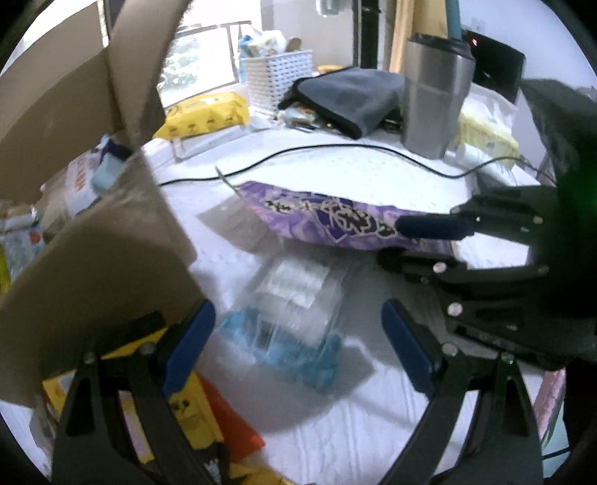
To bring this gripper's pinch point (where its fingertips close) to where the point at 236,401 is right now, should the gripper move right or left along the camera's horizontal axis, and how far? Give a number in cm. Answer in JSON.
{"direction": "left", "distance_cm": 3.7}

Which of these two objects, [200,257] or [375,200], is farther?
[375,200]

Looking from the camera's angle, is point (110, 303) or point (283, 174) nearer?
point (110, 303)

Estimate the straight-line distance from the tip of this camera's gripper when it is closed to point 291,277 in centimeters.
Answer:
1.4

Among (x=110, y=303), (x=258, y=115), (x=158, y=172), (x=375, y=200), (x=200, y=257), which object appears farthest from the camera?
(x=258, y=115)

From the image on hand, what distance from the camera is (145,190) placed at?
0.077 m

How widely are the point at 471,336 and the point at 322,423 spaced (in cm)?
9.4

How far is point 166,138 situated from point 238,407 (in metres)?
0.346

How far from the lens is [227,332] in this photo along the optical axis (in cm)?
12.9

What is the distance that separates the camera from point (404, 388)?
109mm

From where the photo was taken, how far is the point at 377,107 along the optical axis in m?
0.276

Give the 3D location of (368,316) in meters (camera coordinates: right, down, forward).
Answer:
(0.048, 0.050, 0.143)

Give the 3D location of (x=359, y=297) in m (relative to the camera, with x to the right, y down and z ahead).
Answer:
(0.043, 0.039, 0.152)

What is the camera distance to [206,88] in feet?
5.150

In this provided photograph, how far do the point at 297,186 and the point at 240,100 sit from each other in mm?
199

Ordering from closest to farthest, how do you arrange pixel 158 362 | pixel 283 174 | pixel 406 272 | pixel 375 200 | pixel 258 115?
1. pixel 158 362
2. pixel 406 272
3. pixel 375 200
4. pixel 283 174
5. pixel 258 115

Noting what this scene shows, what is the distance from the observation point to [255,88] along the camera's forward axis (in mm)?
336

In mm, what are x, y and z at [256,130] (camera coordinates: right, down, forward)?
(-62, -171, 319)

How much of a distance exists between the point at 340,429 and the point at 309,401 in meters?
0.027

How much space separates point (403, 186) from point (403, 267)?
0.127 m

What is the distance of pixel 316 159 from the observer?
0.258 metres

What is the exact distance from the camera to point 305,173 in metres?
0.242

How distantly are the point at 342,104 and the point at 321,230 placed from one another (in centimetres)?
23.5

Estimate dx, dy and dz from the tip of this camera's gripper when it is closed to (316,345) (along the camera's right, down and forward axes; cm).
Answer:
(1.1, 2.3, -1.3)

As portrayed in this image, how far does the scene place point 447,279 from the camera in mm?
97

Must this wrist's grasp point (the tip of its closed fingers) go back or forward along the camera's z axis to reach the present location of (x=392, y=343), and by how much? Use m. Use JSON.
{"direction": "back", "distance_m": 0.038}
